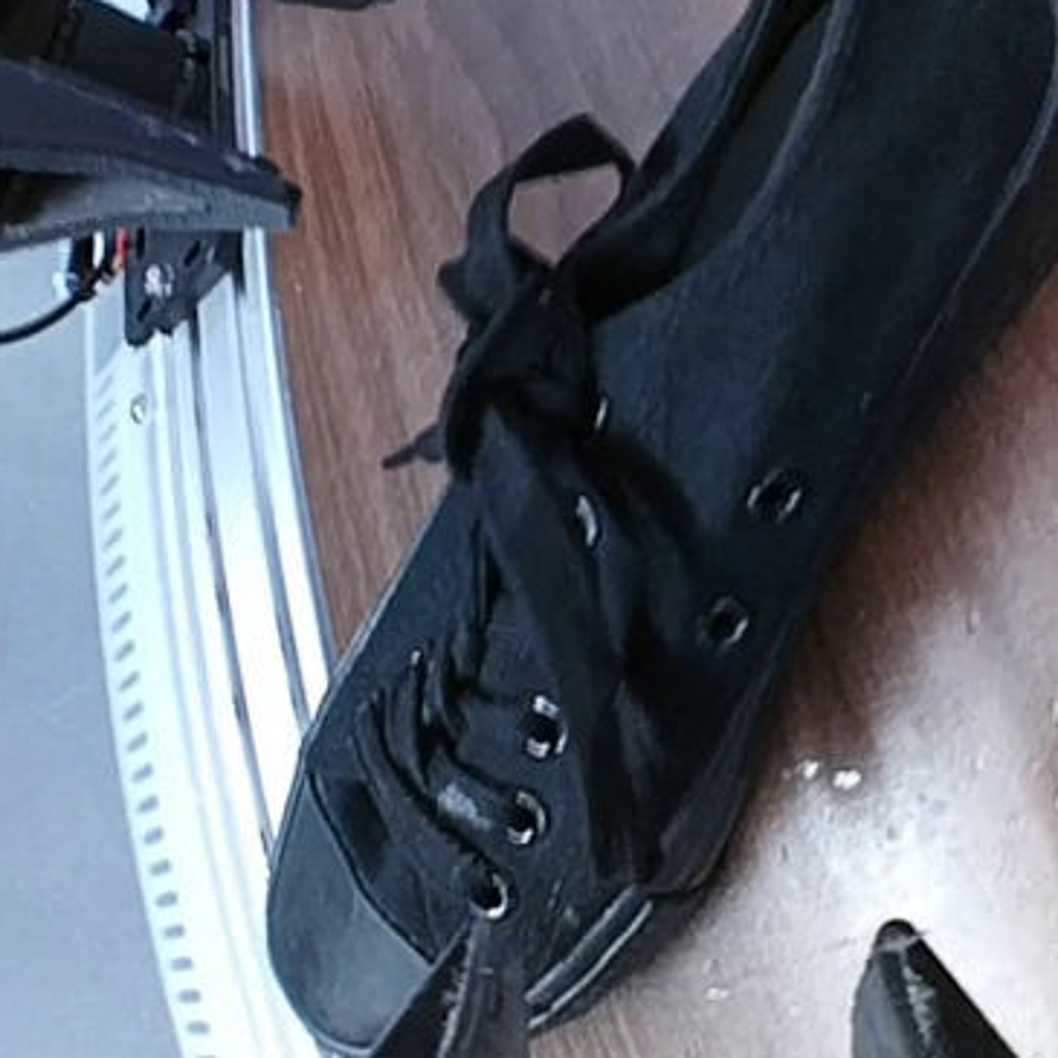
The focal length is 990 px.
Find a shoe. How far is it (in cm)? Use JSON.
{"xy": [685, 404], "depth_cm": 13.1}
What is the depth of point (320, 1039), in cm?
16.2
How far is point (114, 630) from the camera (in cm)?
31.5
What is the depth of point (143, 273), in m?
0.333
